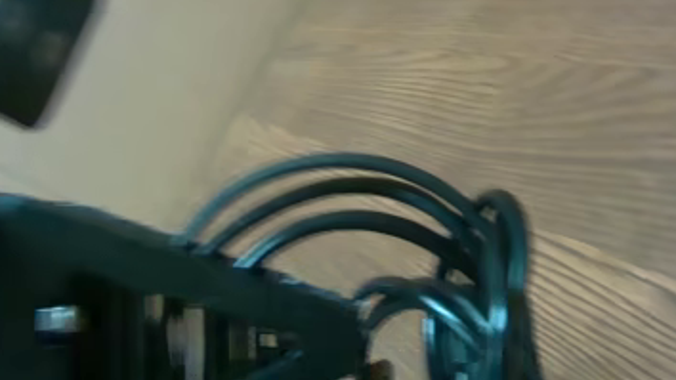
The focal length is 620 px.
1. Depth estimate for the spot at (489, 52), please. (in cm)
52.1
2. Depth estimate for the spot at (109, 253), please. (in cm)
12.5
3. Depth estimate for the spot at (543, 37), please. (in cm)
48.0
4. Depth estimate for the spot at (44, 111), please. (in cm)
15.7
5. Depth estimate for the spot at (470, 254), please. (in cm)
14.7
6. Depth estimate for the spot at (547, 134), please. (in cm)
42.4
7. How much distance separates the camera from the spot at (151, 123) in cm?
86.5
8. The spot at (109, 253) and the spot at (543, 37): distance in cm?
43.0
